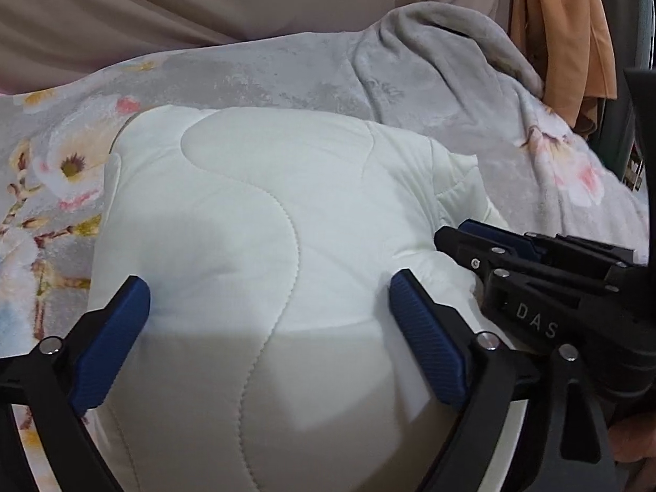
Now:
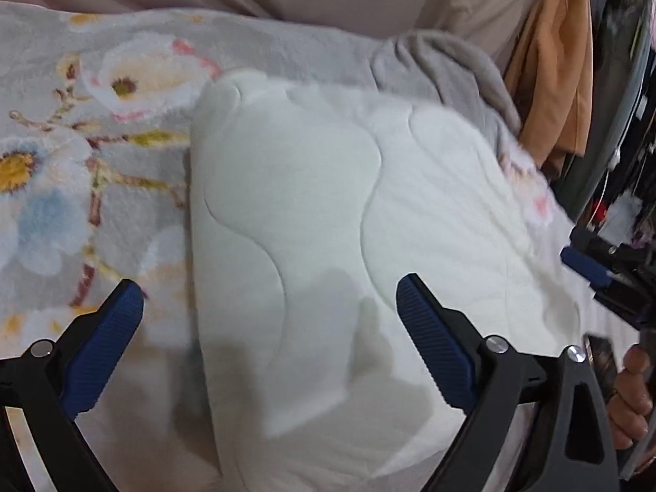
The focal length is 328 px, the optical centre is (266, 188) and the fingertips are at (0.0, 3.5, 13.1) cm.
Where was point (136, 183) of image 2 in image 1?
[77, 285]
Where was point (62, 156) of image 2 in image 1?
[12, 262]
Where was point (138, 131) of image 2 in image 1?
[83, 219]
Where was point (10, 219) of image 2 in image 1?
out of view
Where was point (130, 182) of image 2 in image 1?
[71, 285]
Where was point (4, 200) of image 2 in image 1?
out of view
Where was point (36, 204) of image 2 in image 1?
out of view
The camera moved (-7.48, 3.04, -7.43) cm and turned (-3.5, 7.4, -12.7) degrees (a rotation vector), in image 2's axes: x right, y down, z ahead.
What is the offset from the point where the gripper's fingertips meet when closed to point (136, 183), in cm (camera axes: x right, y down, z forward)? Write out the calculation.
Same point in image 1: (77, 285)
Lens distortion: too large to triangulate
Depth ≈ 27.9 cm
Right of the camera ≈ -11.6 cm
Down from the camera ≈ -0.4 cm
From the fingertips = (right, down, depth) - fingertips = (-11.6, -0.4, 27.9) - (0.0, 3.5, 13.1) = (-11.6, -3.9, 14.8) cm
Between the fingers? no
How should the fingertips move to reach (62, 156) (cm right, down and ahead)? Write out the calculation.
Same point in image 1: (12, 262)
Lens distortion: too large to triangulate
Depth ≈ 27.9 cm
Right of the camera ≈ -20.2 cm
Down from the camera ≈ -3.2 cm
From the fingertips = (right, down, depth) - fingertips = (-20.2, -3.2, 27.9) - (0.0, 3.5, 13.1) = (-20.2, -6.7, 14.8) cm
Between the fingers? no
